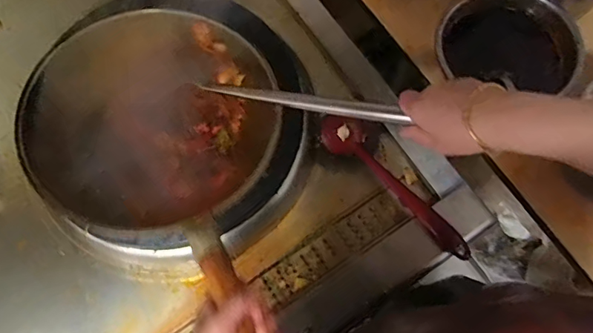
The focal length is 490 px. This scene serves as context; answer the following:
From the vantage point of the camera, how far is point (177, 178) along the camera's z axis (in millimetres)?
650

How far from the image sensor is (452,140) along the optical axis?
474mm

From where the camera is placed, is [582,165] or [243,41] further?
[243,41]

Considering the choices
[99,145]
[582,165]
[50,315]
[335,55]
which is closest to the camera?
[582,165]

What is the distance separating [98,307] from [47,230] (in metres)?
0.14

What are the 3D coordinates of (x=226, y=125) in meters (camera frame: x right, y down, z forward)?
(-0.096, -0.056, 0.676)

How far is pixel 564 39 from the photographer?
0.66m

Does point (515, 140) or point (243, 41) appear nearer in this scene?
point (515, 140)

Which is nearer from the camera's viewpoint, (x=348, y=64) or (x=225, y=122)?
(x=225, y=122)

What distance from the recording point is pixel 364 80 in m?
0.76

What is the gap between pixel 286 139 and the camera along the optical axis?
720mm

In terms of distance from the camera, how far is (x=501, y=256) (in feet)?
4.00

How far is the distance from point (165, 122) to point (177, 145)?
36 mm

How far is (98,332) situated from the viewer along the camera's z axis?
68.8 centimetres

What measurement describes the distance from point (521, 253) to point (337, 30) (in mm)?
767

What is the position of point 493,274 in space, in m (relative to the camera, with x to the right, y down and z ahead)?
(0.486, 0.266, 1.228)

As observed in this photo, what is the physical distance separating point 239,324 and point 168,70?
1.186ft

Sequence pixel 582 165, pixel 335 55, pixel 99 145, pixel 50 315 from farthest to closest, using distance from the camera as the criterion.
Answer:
pixel 335 55, pixel 50 315, pixel 99 145, pixel 582 165

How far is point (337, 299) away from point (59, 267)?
1.330ft

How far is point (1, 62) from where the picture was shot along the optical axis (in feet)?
2.65

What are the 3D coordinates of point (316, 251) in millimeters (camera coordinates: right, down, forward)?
(29, 124, 719)

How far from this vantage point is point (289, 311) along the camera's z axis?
27.50 inches
